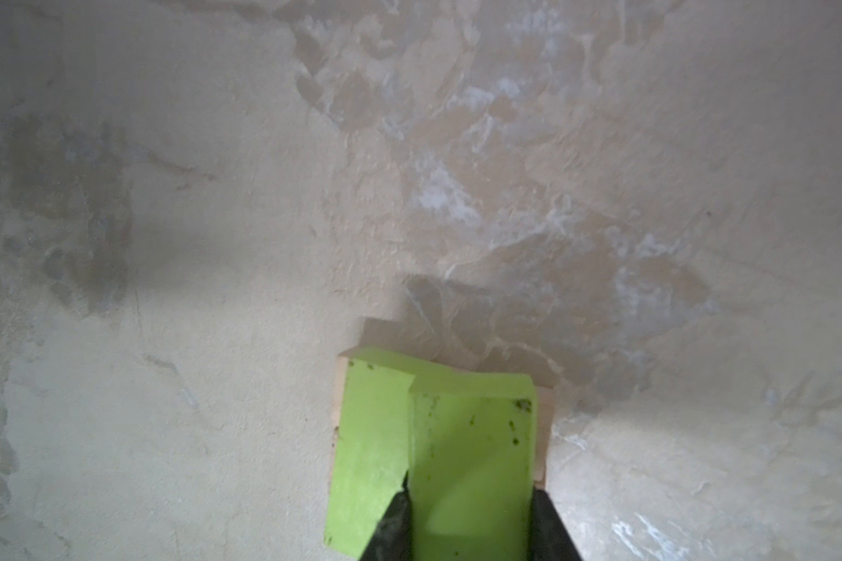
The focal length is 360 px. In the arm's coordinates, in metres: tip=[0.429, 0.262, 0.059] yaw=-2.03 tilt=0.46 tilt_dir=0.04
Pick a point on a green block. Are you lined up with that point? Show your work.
Green block: pixel (472, 431)
Going straight down, the gripper lands at: (464, 519)
Error right in the picture ≈ 0.005 m
Error up in the picture ≈ 0.025 m
Picture right, in the arm's axes = (cos(yaw), sin(yaw)) = (cos(-2.03), sin(-2.03)) = (-0.443, -0.896)
Picture up, in the arm's axes = (-sin(yaw), cos(yaw)) = (0.896, -0.443)
Move = error right * picture right + error up * picture up = 0.005 * (-0.443, -0.896) + 0.025 * (0.896, -0.443) = (0.020, -0.016) m
New position = tip + move = (0.429, 0.262) + (0.020, -0.016) = (0.449, 0.246) m
Length of the move = sqrt(0.020^2 + (-0.016)^2) = 0.026 m
Lined up (within 0.02 m)? 0.026 >= 0.02, so no
